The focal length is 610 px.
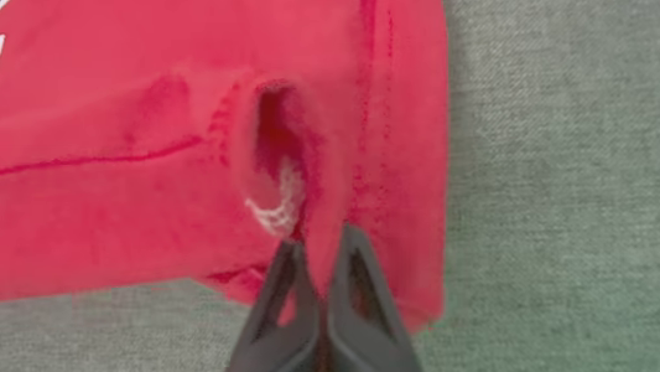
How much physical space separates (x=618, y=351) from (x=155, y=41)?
131 millimetres

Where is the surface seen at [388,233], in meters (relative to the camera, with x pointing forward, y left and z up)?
(0.127, -0.012, -0.010)

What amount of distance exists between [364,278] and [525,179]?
0.058 m

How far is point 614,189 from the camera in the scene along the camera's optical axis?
0.420 ft

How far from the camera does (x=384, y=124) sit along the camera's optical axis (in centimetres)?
13.2

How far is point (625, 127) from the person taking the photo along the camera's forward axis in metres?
0.130

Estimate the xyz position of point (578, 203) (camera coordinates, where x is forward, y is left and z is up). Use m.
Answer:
(0.130, -0.052, -0.004)

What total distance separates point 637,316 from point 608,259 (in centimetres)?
1.2

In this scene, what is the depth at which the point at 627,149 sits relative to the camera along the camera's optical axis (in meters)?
0.129

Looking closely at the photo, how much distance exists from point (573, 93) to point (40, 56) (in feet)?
0.472

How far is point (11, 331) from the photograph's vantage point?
17.5 cm

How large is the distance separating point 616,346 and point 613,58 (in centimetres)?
6.0

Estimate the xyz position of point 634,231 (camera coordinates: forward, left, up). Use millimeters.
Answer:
(125, -61, -9)

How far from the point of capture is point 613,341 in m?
0.123

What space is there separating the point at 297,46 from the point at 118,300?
0.083 meters

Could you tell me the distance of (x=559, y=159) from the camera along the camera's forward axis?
0.132m

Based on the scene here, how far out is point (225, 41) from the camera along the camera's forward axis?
0.500ft

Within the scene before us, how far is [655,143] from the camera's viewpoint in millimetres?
127
